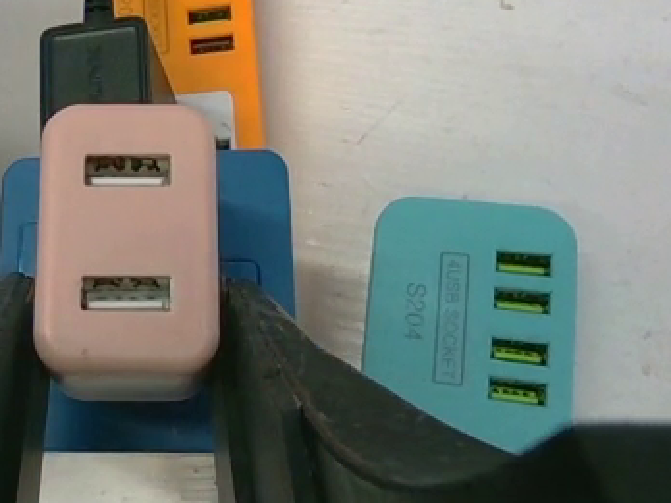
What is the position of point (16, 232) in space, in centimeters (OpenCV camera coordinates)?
(-6.4, -0.4, 16.0)

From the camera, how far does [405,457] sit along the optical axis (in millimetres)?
75

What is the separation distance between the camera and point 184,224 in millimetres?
116

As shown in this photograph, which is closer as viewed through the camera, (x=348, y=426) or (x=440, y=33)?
(x=348, y=426)

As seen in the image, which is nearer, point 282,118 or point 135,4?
point 135,4

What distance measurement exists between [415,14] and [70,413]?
7.07 inches

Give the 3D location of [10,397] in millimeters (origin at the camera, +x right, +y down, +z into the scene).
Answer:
(-43, 20, 106)

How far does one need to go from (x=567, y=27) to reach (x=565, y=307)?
91 mm

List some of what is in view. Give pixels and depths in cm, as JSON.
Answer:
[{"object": "black block", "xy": [101, 68], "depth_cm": 18.0}, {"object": "teal power strip", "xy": [471, 317], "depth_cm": 22.5}]

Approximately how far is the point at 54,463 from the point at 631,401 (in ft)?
0.526

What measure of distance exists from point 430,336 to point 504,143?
0.233 ft

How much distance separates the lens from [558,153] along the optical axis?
261 millimetres

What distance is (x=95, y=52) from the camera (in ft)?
0.594

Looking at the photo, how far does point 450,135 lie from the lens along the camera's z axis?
26.3cm

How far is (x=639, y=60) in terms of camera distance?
10.49 inches

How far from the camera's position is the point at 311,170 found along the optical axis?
0.859ft

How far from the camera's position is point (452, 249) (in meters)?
0.234

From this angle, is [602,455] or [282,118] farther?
[282,118]
